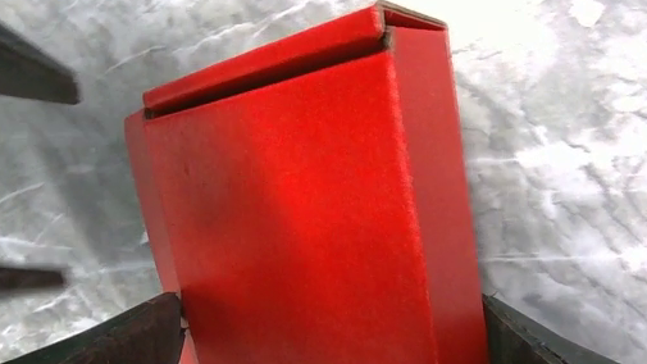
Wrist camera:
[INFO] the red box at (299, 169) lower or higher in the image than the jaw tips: higher
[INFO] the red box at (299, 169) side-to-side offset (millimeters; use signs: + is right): -4
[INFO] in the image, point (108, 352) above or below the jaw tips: below
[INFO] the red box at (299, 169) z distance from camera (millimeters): 108
